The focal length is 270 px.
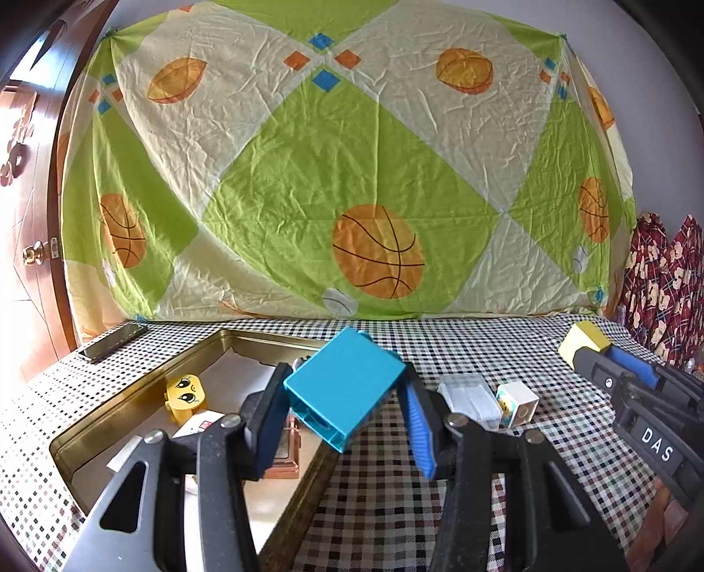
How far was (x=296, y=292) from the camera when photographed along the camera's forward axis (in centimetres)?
47.3

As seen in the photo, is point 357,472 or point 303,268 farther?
point 303,268

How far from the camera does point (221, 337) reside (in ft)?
1.088

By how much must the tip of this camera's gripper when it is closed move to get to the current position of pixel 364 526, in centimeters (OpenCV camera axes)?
(1.4, 11.7, 0.3)

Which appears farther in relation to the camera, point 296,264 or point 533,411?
point 296,264

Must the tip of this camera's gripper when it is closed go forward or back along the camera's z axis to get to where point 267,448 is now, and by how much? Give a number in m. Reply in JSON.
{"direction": "back", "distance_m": 0.056}

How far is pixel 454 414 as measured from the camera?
78 millimetres

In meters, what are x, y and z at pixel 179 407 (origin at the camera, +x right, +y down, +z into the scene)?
(-0.149, 0.096, 0.196)

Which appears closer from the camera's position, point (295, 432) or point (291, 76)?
point (295, 432)

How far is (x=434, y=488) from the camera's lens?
161mm

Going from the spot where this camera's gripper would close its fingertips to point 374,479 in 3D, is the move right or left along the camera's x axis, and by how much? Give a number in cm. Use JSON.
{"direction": "right", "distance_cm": 2.4}

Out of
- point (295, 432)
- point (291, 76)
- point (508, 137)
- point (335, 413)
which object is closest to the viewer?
point (335, 413)

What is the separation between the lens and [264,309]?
0.487 metres

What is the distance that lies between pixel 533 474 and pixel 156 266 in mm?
580

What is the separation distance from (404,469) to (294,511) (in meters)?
0.106

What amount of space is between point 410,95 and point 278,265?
15.00 inches

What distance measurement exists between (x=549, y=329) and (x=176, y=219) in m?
0.749

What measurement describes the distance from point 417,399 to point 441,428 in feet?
0.057

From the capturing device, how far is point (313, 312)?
0.493 metres

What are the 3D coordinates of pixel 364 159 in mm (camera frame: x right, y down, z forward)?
(33, -226, 387)

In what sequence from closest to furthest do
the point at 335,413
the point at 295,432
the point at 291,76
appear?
the point at 335,413, the point at 295,432, the point at 291,76

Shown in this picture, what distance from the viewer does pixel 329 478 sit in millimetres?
175

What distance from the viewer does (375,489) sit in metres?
0.166

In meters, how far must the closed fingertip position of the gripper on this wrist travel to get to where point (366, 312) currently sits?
0.357

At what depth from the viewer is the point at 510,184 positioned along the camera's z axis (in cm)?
39.9

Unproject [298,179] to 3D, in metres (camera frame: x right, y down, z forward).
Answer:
(-0.072, -0.193, 0.393)

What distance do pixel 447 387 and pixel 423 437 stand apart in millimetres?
208
